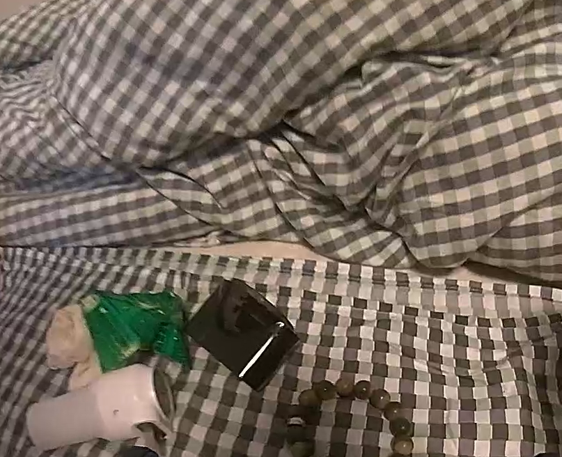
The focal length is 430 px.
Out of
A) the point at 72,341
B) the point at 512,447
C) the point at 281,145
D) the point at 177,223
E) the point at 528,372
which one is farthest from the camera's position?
the point at 177,223

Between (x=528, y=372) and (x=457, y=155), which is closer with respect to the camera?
(x=528, y=372)

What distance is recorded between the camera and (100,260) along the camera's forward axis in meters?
0.394

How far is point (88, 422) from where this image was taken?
21.9 centimetres

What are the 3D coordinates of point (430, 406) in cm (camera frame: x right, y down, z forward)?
(8.8, 10.4, 22.7)

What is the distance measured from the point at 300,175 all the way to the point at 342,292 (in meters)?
0.106

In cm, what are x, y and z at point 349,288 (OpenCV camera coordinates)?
(5.2, 4.5, 32.1)

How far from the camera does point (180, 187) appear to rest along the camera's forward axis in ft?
1.226

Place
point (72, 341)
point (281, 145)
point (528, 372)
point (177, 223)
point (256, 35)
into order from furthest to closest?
1. point (177, 223)
2. point (281, 145)
3. point (256, 35)
4. point (72, 341)
5. point (528, 372)

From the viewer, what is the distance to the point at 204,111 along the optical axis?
0.329m

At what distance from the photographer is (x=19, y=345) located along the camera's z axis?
12.39 inches

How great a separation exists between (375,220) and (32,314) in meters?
0.312

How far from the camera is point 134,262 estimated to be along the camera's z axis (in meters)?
0.381

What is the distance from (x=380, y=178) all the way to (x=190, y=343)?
0.591ft

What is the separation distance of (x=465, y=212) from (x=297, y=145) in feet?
0.470

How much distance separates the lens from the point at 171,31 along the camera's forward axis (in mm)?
295

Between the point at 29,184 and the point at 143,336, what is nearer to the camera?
the point at 143,336

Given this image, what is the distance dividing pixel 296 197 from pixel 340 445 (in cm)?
20.5

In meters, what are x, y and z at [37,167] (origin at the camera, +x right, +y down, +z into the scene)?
(-0.242, -0.073, 0.378)

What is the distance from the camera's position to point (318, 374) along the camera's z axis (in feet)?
0.853

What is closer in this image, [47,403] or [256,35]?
[47,403]

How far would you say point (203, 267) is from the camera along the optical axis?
1.176ft

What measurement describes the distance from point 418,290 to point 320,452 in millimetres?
146
